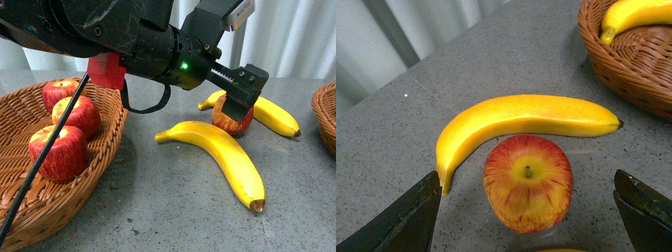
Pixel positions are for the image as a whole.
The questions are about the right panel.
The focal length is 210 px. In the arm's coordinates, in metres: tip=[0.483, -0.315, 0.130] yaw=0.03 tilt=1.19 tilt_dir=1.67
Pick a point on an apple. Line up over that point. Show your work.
Apple: at (527, 181)
Going straight down, the gripper lands at: (526, 199)
Offset right in the image ≈ 0.001 m
Offset up in the image ≈ 0.013 m
Image right, in the arm's axes = (cos(yaw), sin(yaw)) = (cos(0.03), sin(0.03)) = (1.000, 0.030)
Image up, in the arm's axes = (-sin(yaw), cos(yaw)) = (-0.030, 1.000)
Move = offset right * image right + offset up * image up = 0.001 * (1.000, 0.030) + 0.013 * (-0.030, 1.000) = (0.001, 0.013) m
Target = tip + move = (0.483, -0.315) + (0.001, 0.013) = (0.484, -0.302) m
Distance to move = sqrt(0.001^2 + 0.013^2) = 0.013 m
Already lined up (within 0.02 m)? 0.013 < 0.02, so yes
